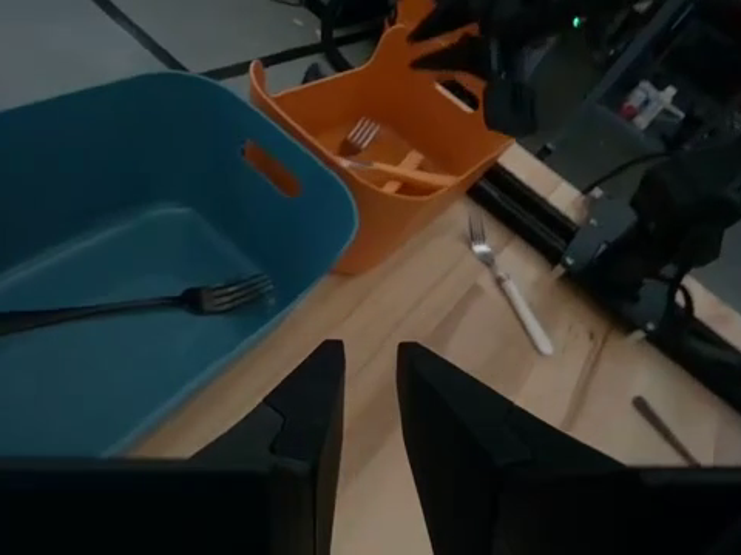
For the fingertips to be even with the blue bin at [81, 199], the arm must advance 0.258 metres.
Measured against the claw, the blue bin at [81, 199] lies left.
